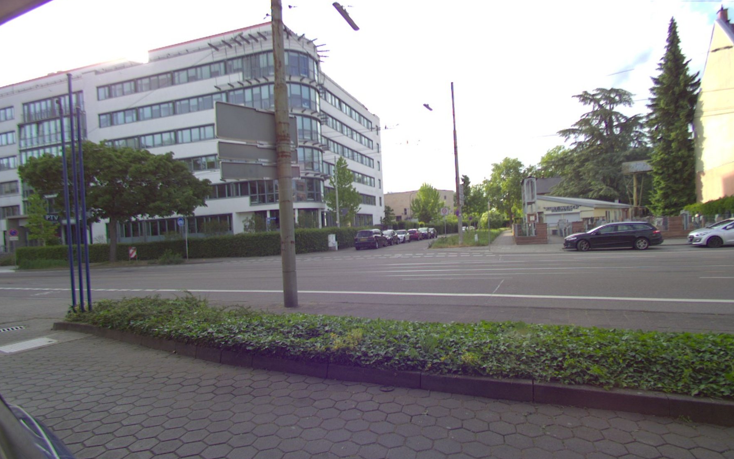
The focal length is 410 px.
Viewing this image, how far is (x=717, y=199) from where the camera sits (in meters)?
32.6

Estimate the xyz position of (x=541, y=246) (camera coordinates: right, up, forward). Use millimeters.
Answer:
(11561, -1116, 27170)

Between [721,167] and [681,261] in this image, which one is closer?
[681,261]

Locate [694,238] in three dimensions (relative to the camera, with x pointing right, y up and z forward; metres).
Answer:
(17.47, -0.46, 21.73)

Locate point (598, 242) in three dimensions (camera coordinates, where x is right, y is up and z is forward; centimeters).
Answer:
(1279, -68, 2263)

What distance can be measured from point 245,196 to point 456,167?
2300 cm

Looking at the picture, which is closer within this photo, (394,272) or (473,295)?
(473,295)

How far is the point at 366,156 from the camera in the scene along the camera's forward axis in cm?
6736

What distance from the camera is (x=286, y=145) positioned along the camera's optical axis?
9311 mm

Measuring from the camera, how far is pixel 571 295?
380 inches

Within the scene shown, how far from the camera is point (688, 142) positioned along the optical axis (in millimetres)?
37407

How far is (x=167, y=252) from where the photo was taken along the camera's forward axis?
31.4 metres

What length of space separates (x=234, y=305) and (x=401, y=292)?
4.40m

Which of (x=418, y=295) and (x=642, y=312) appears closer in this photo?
(x=642, y=312)

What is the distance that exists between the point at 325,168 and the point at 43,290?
3711cm

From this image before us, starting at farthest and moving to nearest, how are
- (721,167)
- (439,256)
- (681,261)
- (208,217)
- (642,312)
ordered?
(208,217), (721,167), (439,256), (681,261), (642,312)

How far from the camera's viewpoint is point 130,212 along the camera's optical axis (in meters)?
31.9

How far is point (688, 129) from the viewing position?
126 feet

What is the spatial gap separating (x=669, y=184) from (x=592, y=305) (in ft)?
127

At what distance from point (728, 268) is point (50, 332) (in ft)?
56.1

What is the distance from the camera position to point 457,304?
932cm

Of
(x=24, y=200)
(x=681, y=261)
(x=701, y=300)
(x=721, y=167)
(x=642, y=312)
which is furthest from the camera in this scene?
(x=24, y=200)

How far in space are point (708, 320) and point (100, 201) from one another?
34240 mm
